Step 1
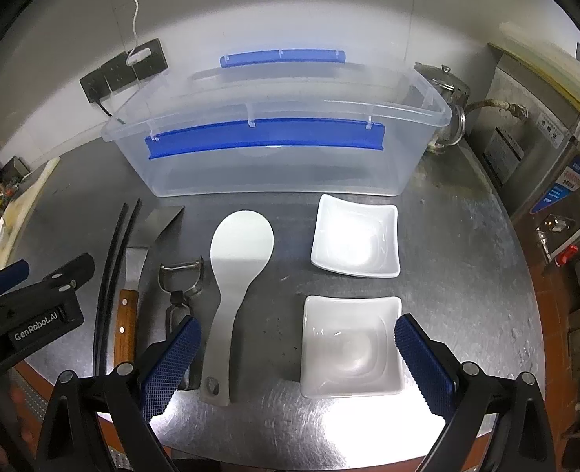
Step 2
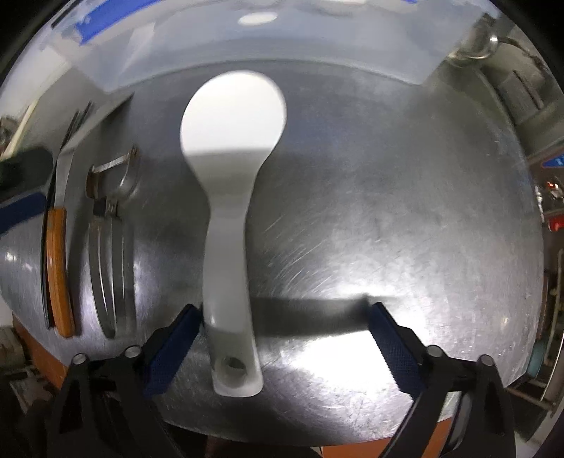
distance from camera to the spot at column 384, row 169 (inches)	5.5
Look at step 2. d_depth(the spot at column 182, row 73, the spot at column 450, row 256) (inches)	1.1
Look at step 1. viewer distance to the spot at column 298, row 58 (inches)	13.9
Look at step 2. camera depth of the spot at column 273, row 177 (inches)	5.5
